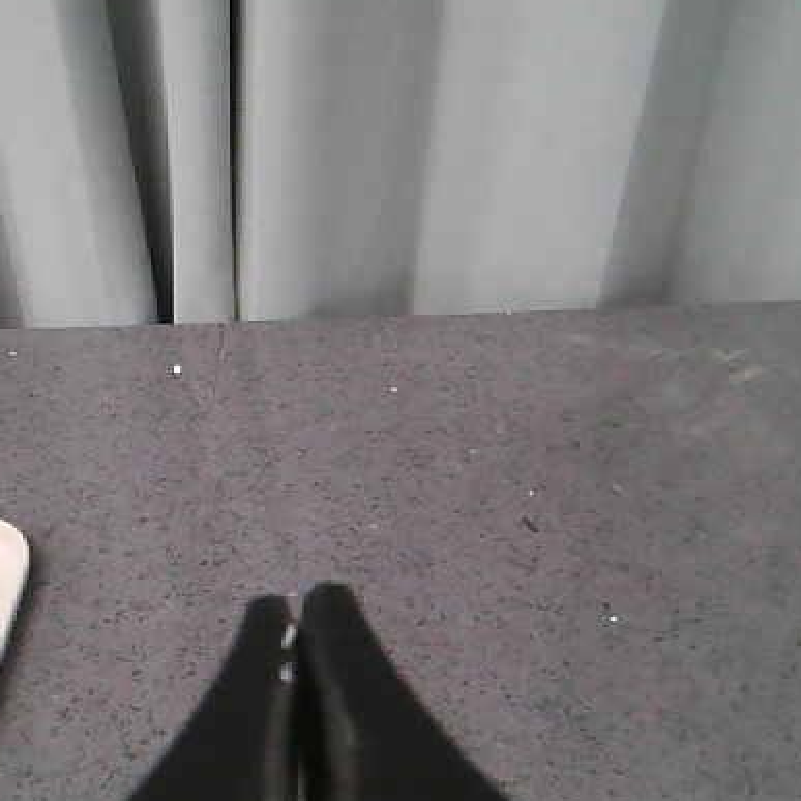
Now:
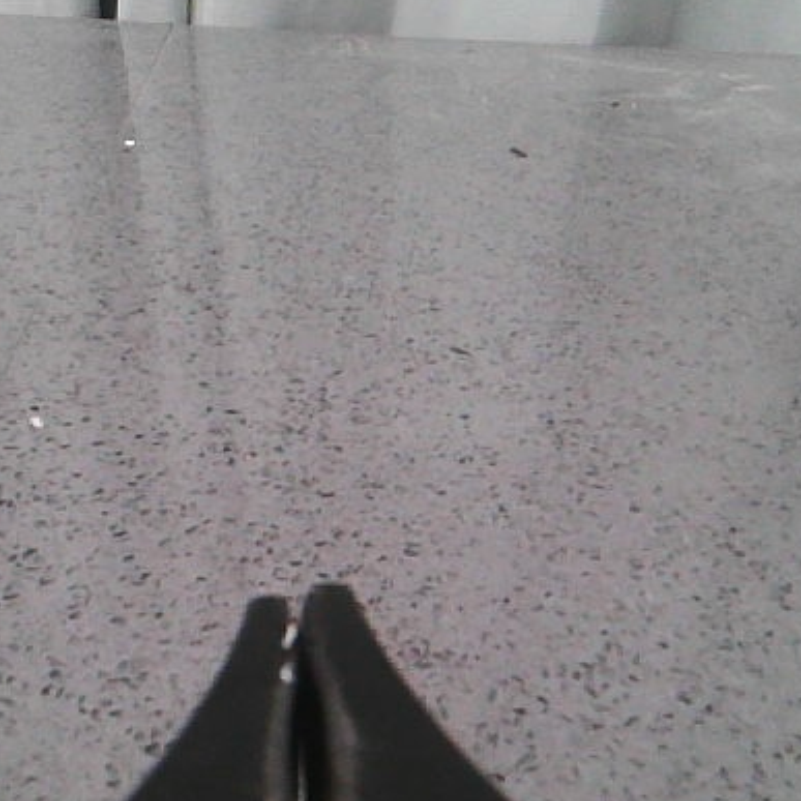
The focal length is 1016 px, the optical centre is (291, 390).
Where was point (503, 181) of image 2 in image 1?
[519, 568]
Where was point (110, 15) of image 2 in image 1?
[168, 321]
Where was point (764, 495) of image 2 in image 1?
out of view
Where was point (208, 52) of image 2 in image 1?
[257, 373]
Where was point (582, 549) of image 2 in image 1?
out of view
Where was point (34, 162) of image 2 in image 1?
[132, 592]
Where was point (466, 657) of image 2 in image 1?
out of view
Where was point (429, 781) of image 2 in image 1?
on the gripper
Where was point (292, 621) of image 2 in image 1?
on the gripper
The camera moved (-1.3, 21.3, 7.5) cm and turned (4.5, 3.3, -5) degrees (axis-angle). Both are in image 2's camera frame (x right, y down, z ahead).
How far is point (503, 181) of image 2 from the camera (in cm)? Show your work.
Match in image 1: (519, 568)
Lens distortion: small
Without the rotation = (519, 568) rotated by (-4.5, -3.3, 5) degrees = (442, 666)
Shift in y = 666 - 181 = 485 px
Pixels from centre = 666 - 390 = 276 px
Depth = (focal length * move down - pixels from centre * move ahead) / shift = (1016 * 21.3 - 276 * 7.5) / 485 = (21640.8 - 2070) / 485 = 19570.8 / 485 = 40.4 cm
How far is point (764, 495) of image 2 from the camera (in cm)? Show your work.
Match in image 1: out of view, so can't triangulate
Depth by eye ~ 23.9 cm
